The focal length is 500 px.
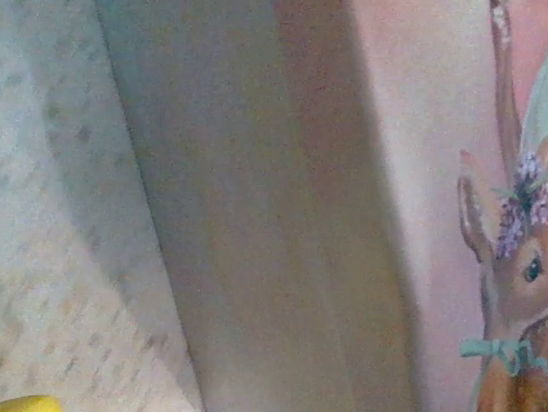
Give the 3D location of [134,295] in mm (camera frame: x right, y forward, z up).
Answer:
(-35, 129, -23)

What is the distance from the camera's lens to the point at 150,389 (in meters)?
0.131

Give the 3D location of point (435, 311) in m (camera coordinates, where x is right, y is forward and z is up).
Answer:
(0.021, 0.062, -0.013)

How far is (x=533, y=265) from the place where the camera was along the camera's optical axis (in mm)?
76

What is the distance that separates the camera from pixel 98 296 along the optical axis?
0.408ft

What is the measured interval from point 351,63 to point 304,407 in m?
0.061

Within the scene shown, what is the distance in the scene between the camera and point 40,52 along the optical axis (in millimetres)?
118

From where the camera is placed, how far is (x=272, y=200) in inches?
3.10

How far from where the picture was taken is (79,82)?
0.122 meters

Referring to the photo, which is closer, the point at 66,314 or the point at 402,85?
the point at 402,85

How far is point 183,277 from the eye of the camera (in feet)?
0.407

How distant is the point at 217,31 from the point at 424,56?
3.3 centimetres

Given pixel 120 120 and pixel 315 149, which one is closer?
pixel 315 149

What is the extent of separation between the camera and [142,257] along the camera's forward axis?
0.130 meters

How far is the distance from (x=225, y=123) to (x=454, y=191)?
3.9 cm

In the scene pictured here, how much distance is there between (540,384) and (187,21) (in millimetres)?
84

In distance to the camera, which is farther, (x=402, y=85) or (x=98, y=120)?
(x=98, y=120)

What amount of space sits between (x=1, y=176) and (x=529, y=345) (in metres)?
0.110

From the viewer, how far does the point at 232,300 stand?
0.103 metres

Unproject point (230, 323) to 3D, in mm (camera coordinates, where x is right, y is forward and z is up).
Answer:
(-9, 107, -25)

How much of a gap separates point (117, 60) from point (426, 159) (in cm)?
8.5
